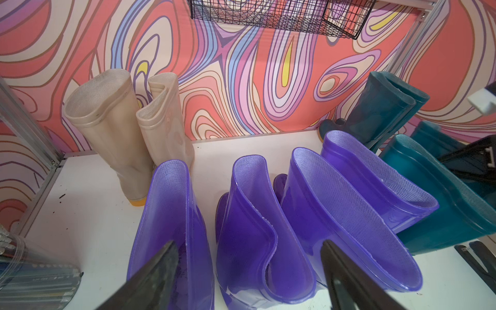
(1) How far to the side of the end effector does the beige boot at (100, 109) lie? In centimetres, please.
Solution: Left: 22 cm.
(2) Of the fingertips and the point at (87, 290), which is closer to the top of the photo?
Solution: The fingertips.
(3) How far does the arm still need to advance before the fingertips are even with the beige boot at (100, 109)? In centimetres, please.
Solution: Roughly 20 cm.
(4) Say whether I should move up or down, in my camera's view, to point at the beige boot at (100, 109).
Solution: Up.
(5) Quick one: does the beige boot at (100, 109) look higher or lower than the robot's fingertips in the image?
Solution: Higher.
